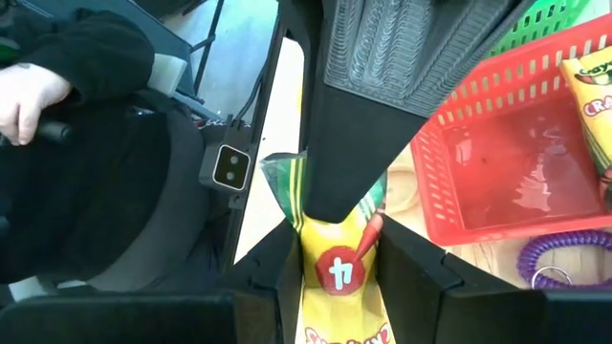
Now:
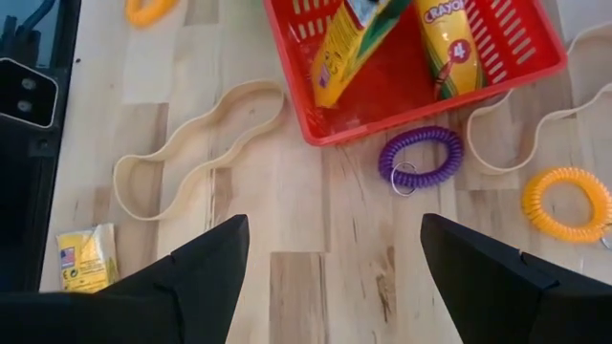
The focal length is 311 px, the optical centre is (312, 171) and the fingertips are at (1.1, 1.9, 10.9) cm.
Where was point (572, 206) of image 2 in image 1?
out of view
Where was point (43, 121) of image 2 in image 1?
[239, 185]
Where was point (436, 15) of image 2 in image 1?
[600, 108]
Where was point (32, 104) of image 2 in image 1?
[234, 173]
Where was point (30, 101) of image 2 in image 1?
[233, 172]
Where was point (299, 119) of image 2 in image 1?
[425, 215]
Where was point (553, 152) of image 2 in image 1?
out of view
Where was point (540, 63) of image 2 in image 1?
out of view
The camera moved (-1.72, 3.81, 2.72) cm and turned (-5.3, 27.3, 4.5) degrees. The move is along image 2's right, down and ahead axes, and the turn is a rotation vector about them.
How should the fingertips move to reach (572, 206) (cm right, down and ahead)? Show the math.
Same point in image 1: out of view, so can't triangulate
Depth ≈ 20.7 cm
Right of the camera ≈ 17.5 cm
Down from the camera ≈ 2.3 cm
From the fingertips = (right, down, depth) - fingertips = (17.5, 2.3, 20.7) - (1.1, 1.9, 10.9) = (16.4, 0.4, 9.8) cm
If I closed now, would that point be between the fingertips? no
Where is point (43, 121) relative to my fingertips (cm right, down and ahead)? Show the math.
Same point in image 1: (239, 185)
Lens distortion: small
With the camera's turn undone = (239, 185) rotated by (5.3, -27.3, -4.5) degrees = (47, 170)
Parallax in y = 170 - 121 = 49 px
Pixels from centre = 170 - 171 = -1 px
Depth = (focal length × move down - pixels from centre × move ahead) / parallax = (311 × 3.81 - (-1) × 2.72) / 49 = (1184.91 - (-2.72)) / 49 = 1187.63 / 49 = 24.2 cm
Right of the camera ≈ -21.2 cm
Down from the camera ≈ -3.9 cm
From the fingertips = (right, down, depth) - fingertips = (-21.2, -3.9, 24.2) - (1.1, 1.9, 10.9) = (-22.3, -5.8, 13.3) cm
If I closed now, would that point be between the fingertips? no
